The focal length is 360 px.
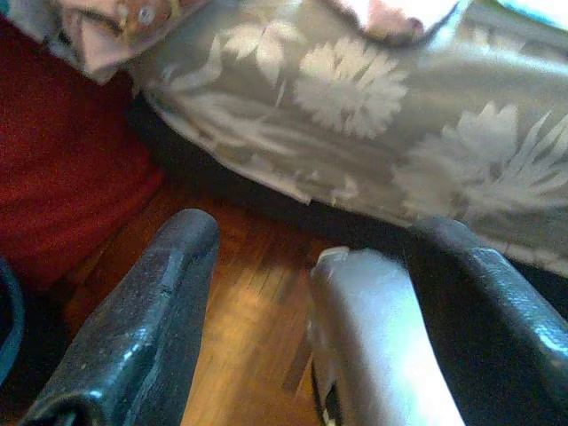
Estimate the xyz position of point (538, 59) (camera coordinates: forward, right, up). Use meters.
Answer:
(0.279, 0.204, 0.124)

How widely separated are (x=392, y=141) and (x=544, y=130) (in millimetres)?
124

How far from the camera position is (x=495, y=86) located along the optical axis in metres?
0.289

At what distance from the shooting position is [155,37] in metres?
0.352

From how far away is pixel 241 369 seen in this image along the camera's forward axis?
59.5 cm

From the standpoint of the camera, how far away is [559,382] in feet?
0.170

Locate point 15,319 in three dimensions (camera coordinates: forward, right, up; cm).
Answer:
(48.5, -37.0, -14.5)

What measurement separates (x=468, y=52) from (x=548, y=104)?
0.249ft

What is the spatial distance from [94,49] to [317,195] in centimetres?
30.6

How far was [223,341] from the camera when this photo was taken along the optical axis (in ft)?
2.018

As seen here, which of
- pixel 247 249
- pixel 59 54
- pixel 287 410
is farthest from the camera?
pixel 247 249

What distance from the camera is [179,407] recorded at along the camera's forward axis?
0.070 meters

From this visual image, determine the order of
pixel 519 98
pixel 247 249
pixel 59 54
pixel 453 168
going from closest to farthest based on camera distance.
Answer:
pixel 519 98
pixel 453 168
pixel 59 54
pixel 247 249

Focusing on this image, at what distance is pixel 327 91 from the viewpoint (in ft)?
1.109

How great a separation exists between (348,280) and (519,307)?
5.85 inches

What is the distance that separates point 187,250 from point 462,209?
37.0 centimetres

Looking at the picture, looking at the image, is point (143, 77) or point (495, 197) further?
point (143, 77)

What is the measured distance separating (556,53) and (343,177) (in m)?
0.229

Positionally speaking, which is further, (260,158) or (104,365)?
(260,158)

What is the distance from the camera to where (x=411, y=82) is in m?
0.307

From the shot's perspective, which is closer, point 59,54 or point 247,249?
point 59,54

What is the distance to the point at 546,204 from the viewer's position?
1.065ft

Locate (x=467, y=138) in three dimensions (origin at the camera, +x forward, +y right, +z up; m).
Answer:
(0.312, 0.163, 0.068)
